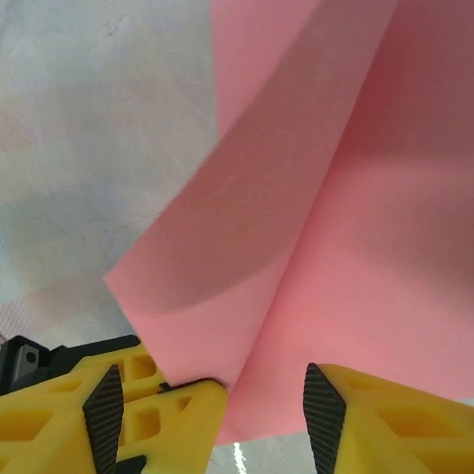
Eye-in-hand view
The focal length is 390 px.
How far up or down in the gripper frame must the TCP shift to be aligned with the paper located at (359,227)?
2.5 cm up
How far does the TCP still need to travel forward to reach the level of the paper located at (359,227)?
3.6 cm
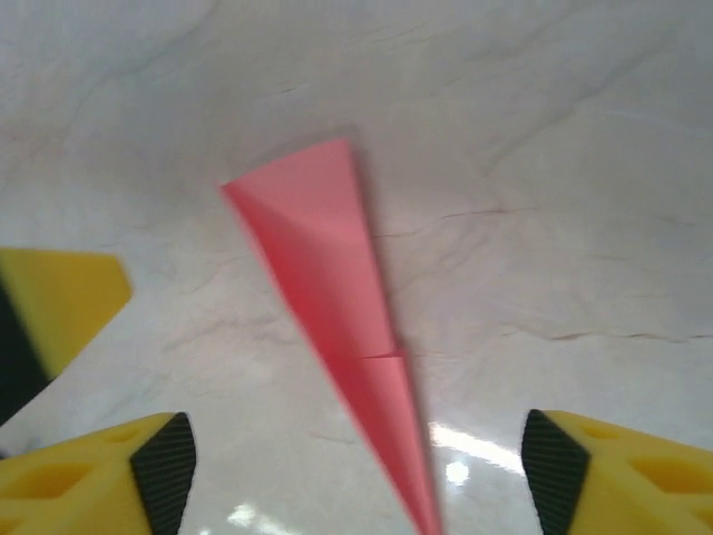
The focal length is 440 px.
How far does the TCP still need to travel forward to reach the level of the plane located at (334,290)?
12.2 cm
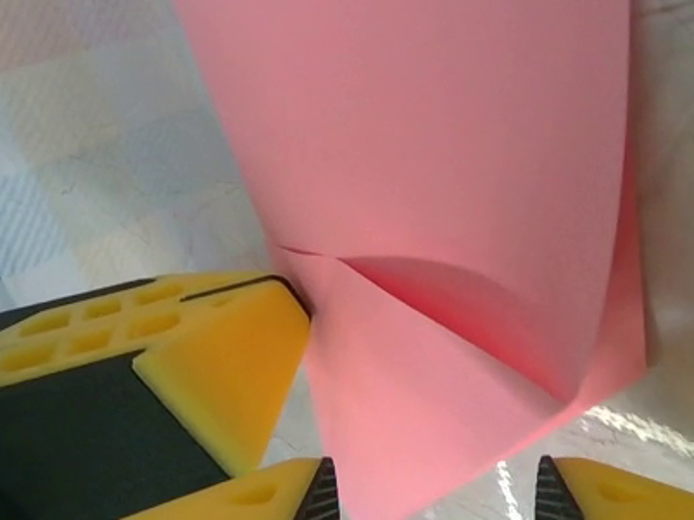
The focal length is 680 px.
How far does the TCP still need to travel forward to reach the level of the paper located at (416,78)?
3.2 cm
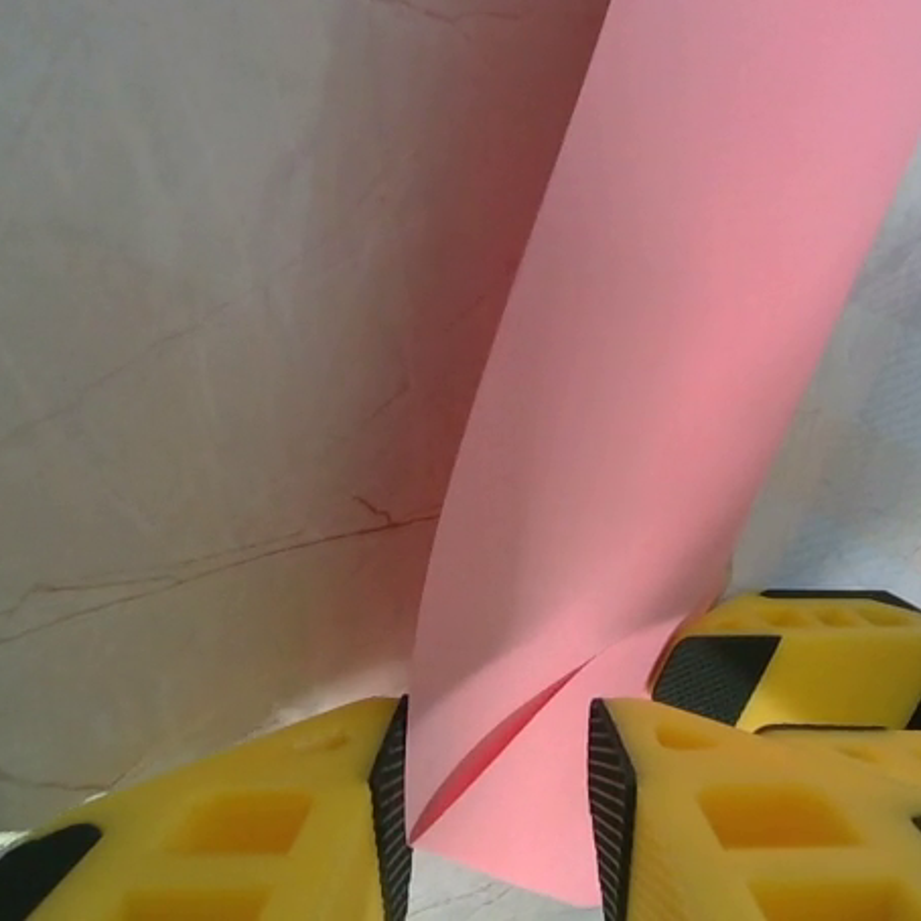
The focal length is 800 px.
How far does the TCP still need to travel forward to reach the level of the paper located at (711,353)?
4.4 cm
